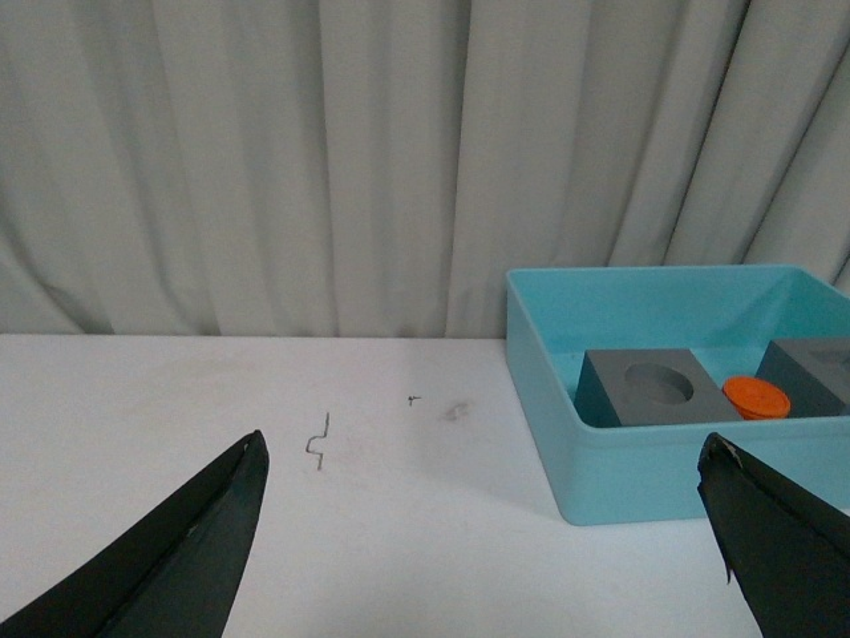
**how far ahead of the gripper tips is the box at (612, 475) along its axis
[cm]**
18.2 cm

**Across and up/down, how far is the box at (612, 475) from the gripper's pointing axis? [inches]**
4.7 in to the right and 7.7 in down

